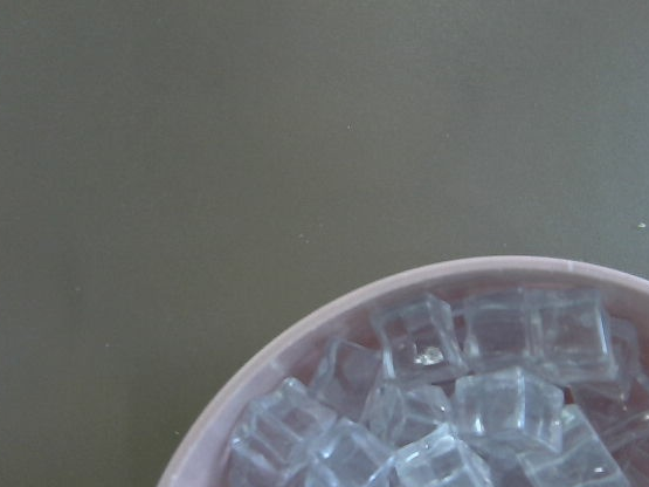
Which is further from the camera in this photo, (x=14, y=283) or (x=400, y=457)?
(x=14, y=283)

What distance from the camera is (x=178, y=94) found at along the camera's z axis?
9.72 inches

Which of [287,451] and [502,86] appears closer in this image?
[287,451]

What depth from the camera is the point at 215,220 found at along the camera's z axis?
0.790 feet

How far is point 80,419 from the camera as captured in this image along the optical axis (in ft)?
0.762

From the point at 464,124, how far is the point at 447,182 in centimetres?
2.8

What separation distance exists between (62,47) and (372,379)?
8.03 inches

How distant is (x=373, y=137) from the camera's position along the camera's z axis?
0.801 ft

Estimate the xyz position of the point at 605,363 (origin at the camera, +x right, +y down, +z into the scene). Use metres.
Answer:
(0.081, 0.035, 0.153)

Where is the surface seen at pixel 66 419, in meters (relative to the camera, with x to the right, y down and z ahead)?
(-0.110, 0.075, 0.232)

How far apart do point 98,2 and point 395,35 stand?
13.7 cm

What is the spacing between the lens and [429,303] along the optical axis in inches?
6.47

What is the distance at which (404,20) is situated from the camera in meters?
0.250

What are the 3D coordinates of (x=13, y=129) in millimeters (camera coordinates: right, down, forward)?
(-139, -51, 245)

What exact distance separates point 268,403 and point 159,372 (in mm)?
87

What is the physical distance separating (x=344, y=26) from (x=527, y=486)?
0.662 feet

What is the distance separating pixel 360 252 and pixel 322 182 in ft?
0.118

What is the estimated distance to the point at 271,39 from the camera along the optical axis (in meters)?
0.249

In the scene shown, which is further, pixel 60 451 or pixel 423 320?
pixel 60 451

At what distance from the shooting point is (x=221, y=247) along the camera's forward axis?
0.240 metres

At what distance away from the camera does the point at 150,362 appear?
0.770ft
